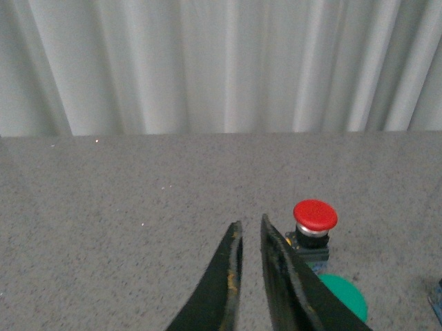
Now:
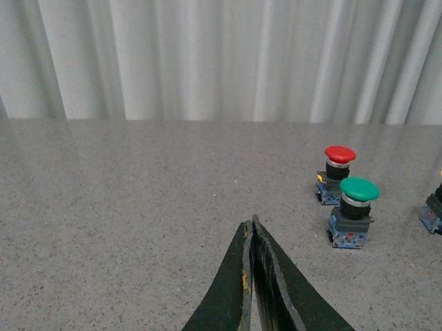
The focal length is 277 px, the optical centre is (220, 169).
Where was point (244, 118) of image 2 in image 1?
[214, 129]
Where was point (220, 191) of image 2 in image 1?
[158, 252]
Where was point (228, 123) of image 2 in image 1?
[194, 137]
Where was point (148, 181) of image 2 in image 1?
[68, 236]
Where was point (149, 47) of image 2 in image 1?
[91, 47]
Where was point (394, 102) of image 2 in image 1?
[395, 106]
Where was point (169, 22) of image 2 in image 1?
[112, 15]
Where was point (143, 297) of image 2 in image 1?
out of view
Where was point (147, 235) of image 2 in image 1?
out of view
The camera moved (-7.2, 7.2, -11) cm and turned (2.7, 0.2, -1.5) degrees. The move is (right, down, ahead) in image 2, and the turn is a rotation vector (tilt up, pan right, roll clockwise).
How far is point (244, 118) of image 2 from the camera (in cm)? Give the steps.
Match in image 1: (214, 129)
Lens distortion: small
Corrected for the turn = (214, 129) rotated by (-2.7, -0.2, 1.5) degrees = (214, 142)
Disparity in x = 214 − 244 = -30 px
Pixels from centre = 214 − 220 = -6 px
Depth = (focal length × move right − pixels from centre × move ahead) / disparity = (277 × (-7.2) − (-6) × (-11)) / (-30) = (-1994.4 − 66) / (-30) = -2060.4 / (-30) = 68.7 cm
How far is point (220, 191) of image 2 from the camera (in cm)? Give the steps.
Match in image 1: (158, 252)
Lens distortion: small
Corrected for the turn = (158, 252) rotated by (-2.7, -0.2, 1.5) degrees = (154, 265)
Disparity in y = 265 − 191 = 74 px
Pixels from centre = 265 − 169 = 96 px
Depth = (focal length × move down − pixels from centre × move ahead) / disparity = (277 × 7.2 − 96 × (-11)) / 74 = (1994.4 − (-1056)) / 74 = 3050.4 / 74 = 41.2 cm
